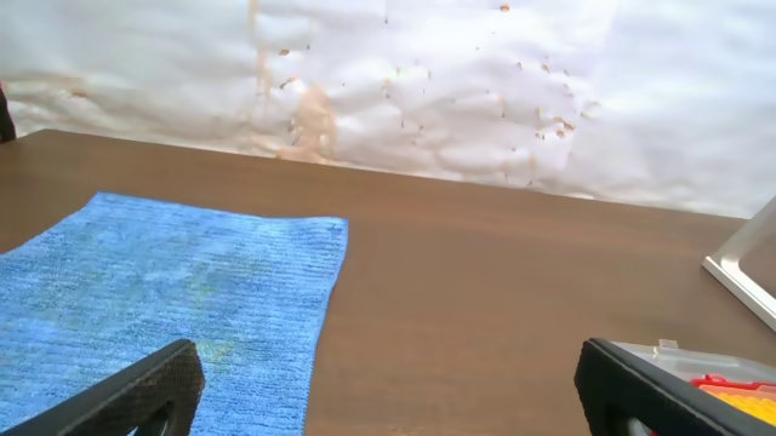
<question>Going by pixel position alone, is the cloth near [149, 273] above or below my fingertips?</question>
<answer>Above</answer>
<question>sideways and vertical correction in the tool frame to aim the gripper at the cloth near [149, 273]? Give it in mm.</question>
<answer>Left by 227mm and down by 130mm</answer>
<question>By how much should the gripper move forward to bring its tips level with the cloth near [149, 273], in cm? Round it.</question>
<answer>21cm</answer>
